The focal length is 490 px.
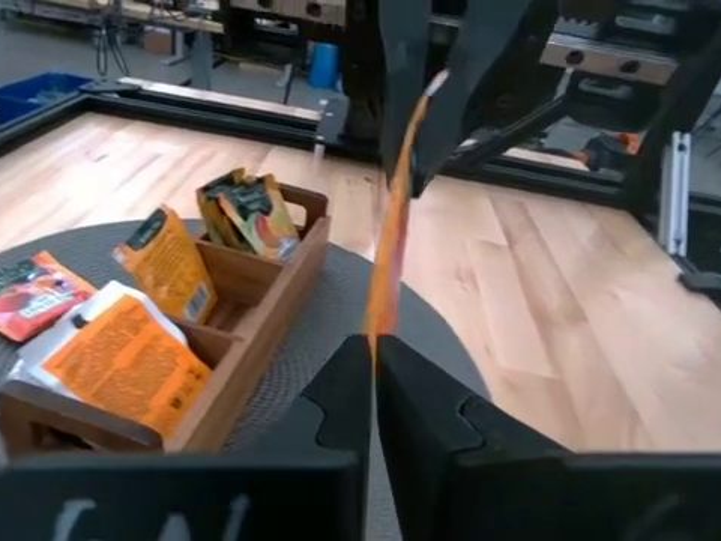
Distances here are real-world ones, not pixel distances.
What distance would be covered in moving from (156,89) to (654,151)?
66.8 cm

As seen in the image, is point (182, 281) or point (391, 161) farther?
point (182, 281)

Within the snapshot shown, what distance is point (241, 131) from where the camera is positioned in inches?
24.61

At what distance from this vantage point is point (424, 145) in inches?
5.78

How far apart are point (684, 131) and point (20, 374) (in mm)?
700

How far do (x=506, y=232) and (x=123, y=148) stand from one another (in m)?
0.436

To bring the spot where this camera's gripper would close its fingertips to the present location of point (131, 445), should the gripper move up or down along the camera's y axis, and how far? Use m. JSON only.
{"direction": "down", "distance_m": 0.046}

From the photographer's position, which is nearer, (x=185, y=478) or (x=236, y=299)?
(x=185, y=478)

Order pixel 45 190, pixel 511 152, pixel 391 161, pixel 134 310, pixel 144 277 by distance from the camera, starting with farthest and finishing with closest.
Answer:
pixel 511 152 → pixel 45 190 → pixel 144 277 → pixel 134 310 → pixel 391 161

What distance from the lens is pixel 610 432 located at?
316 millimetres

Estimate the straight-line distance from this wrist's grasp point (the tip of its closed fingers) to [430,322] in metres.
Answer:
0.266

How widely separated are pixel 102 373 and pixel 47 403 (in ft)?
0.089

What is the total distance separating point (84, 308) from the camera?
218 mm

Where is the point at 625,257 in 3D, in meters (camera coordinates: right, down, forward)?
(0.282, -0.013, 0.536)

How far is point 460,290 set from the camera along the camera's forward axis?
1.374ft

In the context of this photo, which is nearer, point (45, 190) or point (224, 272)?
point (224, 272)

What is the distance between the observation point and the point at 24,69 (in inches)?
110.27

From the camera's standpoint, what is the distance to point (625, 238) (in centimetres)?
58.3

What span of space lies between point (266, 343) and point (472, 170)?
0.445 metres

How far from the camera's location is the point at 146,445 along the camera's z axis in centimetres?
17.5

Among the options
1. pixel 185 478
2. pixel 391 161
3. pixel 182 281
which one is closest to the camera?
pixel 185 478

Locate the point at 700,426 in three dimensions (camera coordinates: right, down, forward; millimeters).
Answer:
(228, 105, 338)

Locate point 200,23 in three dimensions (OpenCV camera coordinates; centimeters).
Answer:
(-55.8, -85.9, 165.7)

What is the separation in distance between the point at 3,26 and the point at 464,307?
449.4 cm

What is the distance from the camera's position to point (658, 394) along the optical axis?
0.356 meters

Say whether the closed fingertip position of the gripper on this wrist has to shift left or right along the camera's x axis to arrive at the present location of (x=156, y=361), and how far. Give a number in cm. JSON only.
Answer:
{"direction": "left", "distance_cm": 10.0}

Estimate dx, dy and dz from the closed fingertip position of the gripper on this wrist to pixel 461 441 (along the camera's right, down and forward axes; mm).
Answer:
(10, 1, -48)
